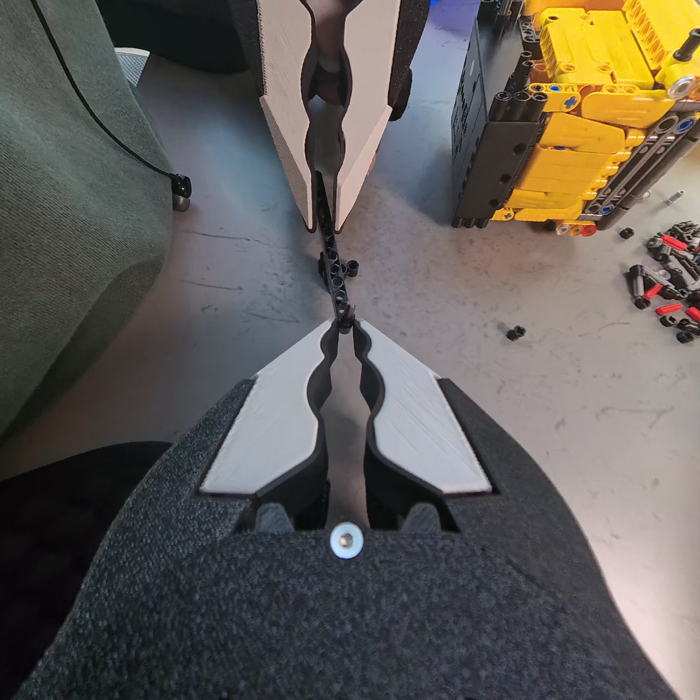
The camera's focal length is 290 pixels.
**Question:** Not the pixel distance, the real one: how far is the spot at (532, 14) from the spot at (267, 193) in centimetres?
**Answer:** 19.0 cm

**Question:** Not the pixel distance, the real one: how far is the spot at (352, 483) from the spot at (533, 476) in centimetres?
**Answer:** 10.0 cm

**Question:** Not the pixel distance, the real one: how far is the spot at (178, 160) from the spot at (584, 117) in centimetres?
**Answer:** 24.8 cm

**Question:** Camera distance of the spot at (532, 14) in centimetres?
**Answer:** 17.3 cm

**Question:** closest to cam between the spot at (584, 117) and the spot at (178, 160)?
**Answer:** the spot at (584, 117)

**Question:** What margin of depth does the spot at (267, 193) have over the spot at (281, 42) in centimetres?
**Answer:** 7.2 cm

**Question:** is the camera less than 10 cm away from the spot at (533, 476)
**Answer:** yes

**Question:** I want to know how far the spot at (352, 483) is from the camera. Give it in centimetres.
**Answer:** 14.9 cm

